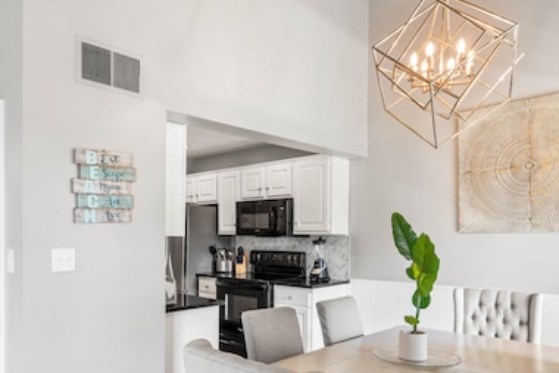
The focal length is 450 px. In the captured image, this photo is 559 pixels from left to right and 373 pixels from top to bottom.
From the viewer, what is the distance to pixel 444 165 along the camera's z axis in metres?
4.31

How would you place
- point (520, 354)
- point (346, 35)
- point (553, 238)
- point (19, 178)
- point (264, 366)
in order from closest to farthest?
point (264, 366) < point (19, 178) < point (520, 354) < point (553, 238) < point (346, 35)

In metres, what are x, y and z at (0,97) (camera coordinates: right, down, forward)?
(-1.47, -0.47, 2.26)

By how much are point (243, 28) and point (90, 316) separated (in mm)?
2211

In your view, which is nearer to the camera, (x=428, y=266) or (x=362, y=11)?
(x=428, y=266)

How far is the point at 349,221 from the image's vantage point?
191 inches

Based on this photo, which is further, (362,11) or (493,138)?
(362,11)

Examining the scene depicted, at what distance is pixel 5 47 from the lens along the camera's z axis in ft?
7.34

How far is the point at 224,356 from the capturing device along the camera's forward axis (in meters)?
1.26

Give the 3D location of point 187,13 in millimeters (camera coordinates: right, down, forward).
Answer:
(-593, -1081, 2880)

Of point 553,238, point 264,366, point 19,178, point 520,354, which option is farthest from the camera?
point 553,238

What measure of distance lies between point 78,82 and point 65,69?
0.09 metres

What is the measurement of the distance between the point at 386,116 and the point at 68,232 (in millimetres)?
3410

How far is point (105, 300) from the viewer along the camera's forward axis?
230 cm

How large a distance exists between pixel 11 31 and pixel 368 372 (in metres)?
2.39

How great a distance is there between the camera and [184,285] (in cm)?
530

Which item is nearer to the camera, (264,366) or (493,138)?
(264,366)

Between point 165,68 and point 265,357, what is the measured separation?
177 centimetres

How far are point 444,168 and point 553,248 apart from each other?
3.49ft

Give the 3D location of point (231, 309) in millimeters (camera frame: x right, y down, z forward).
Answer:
(-536, 1349, 4811)

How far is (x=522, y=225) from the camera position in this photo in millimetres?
3872

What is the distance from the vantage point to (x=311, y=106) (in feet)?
13.1

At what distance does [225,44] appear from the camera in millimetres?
3130
